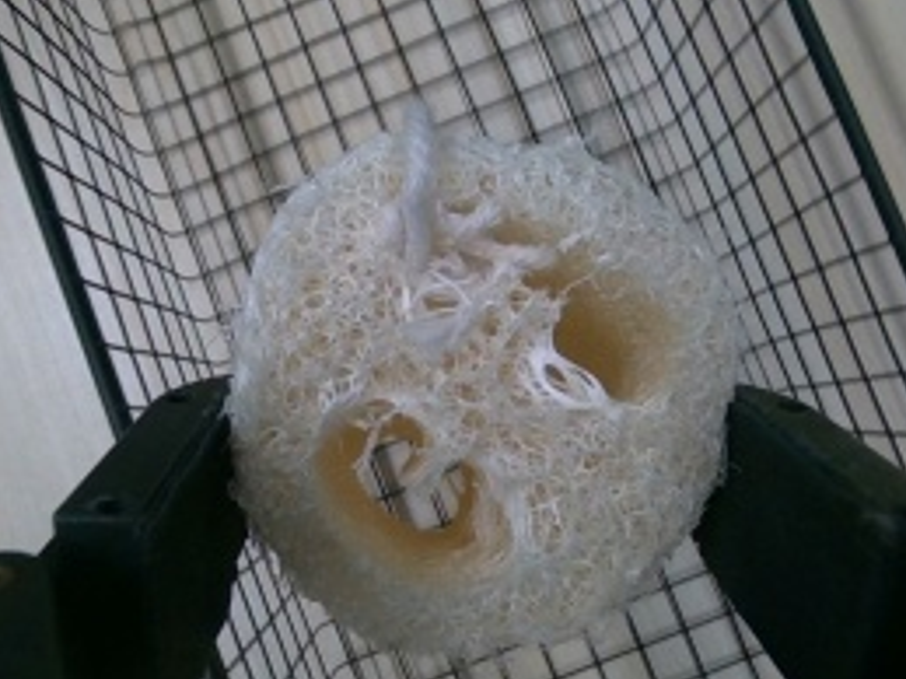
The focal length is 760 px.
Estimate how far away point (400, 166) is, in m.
0.08
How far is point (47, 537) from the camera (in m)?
0.22
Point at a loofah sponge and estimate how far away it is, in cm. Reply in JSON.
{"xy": [477, 397], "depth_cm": 8.2}
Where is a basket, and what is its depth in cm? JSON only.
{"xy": [194, 71], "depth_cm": 22.6}
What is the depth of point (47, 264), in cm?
22.6
